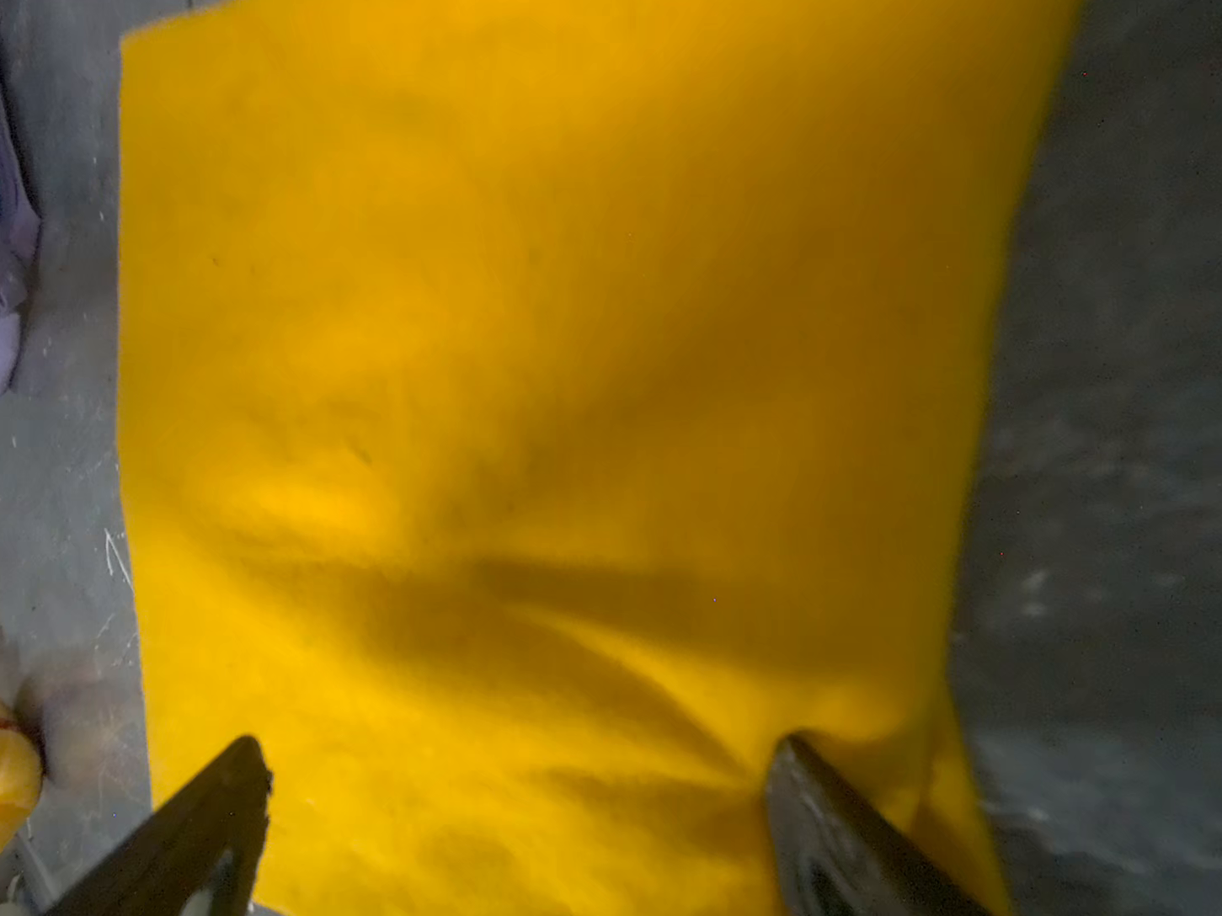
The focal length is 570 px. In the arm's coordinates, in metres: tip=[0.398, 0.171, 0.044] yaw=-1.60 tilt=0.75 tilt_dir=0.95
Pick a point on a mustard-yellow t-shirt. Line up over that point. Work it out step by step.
Mustard-yellow t-shirt: at (536, 330)
Going straight down, the gripper lands at: (591, 716)
Error right in the picture ≈ -0.007 m
Error up in the picture ≈ 0.069 m
Picture right, in the arm's axes = (cos(yaw), sin(yaw)) = (cos(-1.60), sin(-1.60)) = (-0.029, -1.000)
Picture up, in the arm's axes = (-sin(yaw), cos(yaw)) = (1.000, -0.029)
Move = error right · picture right + error up · picture up = -0.007 · (-0.029, -1.000) + 0.069 · (1.000, -0.029) = (0.069, 0.005) m
New position = tip + move = (0.398, 0.171) + (0.069, 0.005) = (0.467, 0.176) m
Length of the move = √(0.069² + 0.005²) = 0.069 m
Lined up before moving (within 0.02 m)? 0.069 ≥ 0.02, so no
